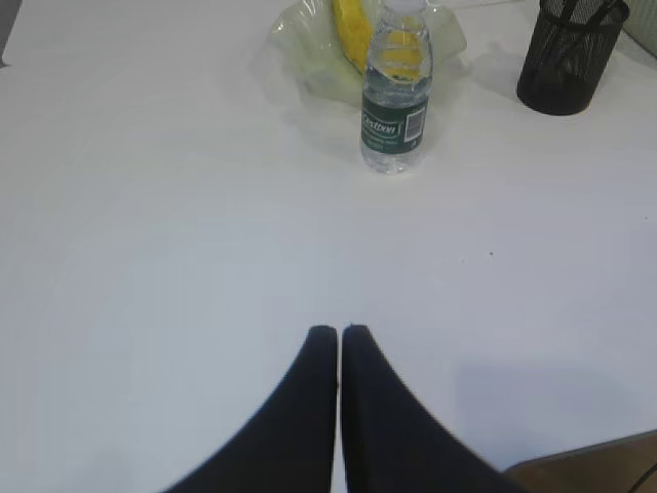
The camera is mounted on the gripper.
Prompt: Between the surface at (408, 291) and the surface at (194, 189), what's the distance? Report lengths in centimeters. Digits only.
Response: 23.1

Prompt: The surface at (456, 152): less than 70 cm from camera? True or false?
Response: true

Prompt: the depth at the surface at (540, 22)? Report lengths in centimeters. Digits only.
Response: 51.5

